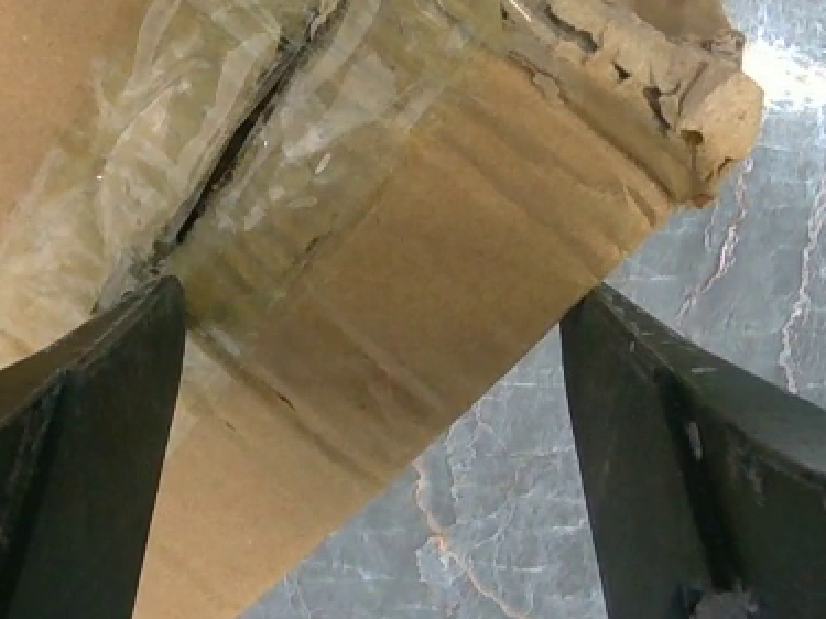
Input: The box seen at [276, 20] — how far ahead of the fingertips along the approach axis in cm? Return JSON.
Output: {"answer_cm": 1.4}
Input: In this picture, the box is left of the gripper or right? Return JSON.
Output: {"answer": "left"}
